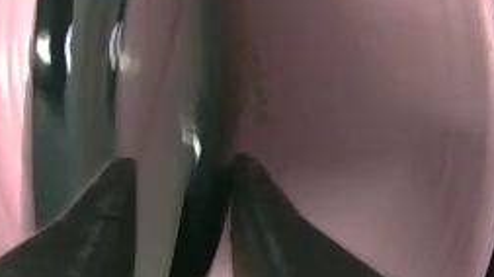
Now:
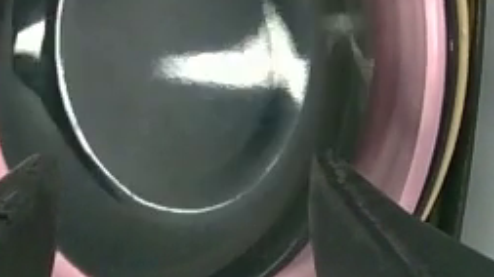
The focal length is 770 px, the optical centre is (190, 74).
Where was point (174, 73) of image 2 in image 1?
moved
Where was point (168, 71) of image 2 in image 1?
moved
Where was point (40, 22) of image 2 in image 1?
moved
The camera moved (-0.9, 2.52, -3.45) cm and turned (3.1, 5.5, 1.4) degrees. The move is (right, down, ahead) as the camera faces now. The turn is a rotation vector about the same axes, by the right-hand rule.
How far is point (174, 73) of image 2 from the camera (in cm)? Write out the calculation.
Same point in image 1: it moved, so can't triangulate
Estimated depth ≈ 22.3 cm
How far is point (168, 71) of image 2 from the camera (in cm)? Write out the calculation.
Same point in image 1: it moved, so can't triangulate
Estimated depth ≈ 22.5 cm
